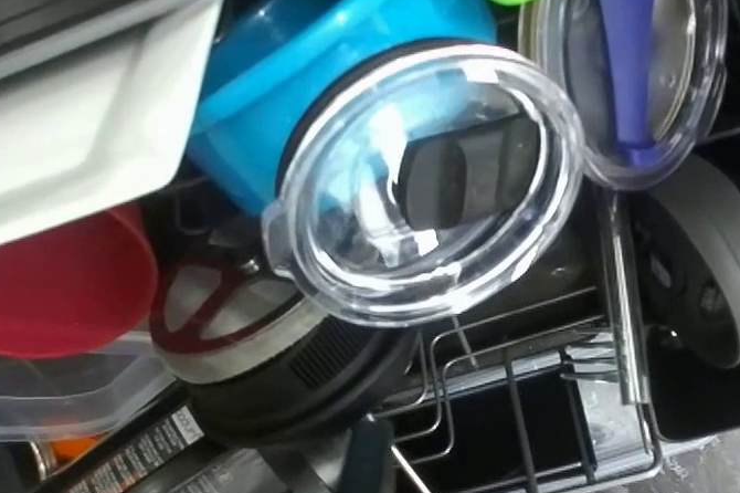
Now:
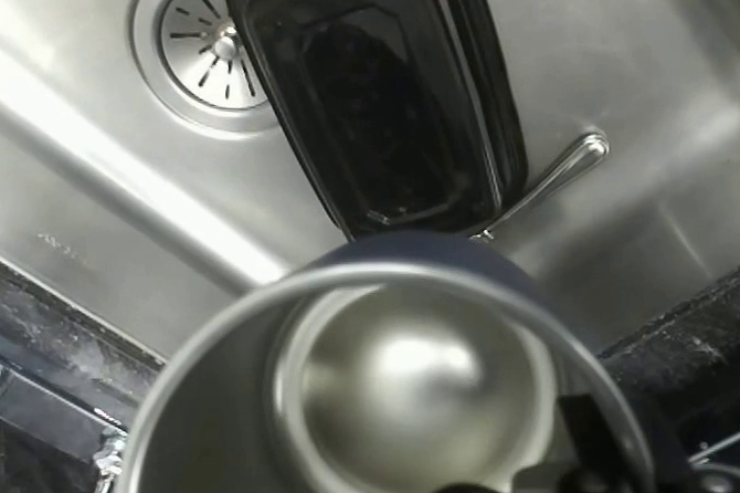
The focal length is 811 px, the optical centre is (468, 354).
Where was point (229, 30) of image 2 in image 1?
out of view
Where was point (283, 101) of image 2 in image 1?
out of view
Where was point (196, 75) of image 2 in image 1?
out of view
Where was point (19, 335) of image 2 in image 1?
out of view
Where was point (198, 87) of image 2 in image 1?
out of view
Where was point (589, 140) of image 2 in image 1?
out of view
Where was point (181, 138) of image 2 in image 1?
out of view
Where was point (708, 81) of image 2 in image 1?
out of view
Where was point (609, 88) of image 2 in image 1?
out of view
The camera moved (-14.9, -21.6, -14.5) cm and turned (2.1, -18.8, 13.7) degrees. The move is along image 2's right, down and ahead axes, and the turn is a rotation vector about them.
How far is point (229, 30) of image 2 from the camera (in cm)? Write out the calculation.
Same point in image 1: out of view, so can't triangulate
Depth by eye ≈ 50.0 cm
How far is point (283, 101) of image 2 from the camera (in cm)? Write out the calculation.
Same point in image 1: out of view, so can't triangulate
Depth by eye ≈ 47.5 cm
